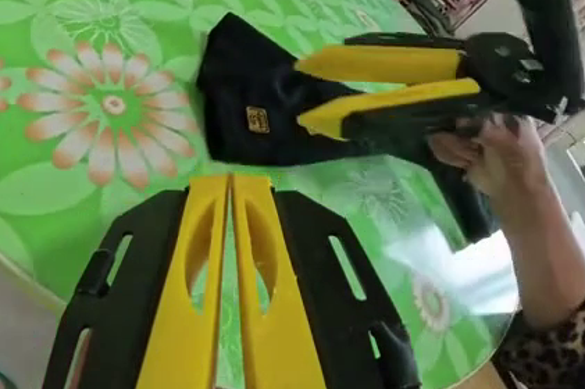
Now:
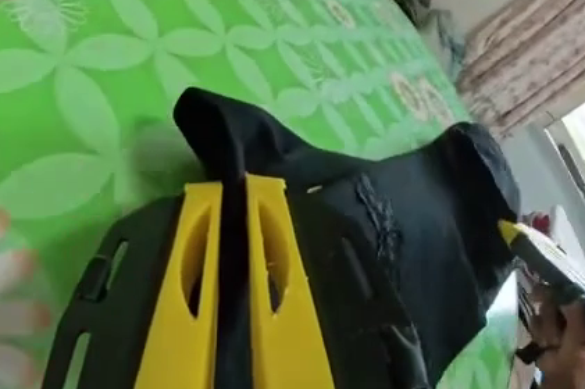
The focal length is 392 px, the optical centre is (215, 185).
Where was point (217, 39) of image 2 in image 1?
[280, 21]
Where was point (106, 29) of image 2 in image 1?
[213, 3]
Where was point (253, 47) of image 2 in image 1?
[303, 29]
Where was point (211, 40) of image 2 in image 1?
[276, 21]
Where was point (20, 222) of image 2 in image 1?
[179, 81]
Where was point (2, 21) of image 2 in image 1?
out of view
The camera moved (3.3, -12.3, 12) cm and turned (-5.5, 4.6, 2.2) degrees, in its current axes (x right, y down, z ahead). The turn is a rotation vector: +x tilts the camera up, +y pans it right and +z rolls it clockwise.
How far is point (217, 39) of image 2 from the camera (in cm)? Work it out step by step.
Same point in image 1: (280, 21)
Lens distortion: too large to triangulate
Depth ≈ 30.8 cm
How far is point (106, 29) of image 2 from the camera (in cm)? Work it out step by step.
Same point in image 1: (213, 3)
Lens distortion: too large to triangulate
Depth ≈ 24.4 cm
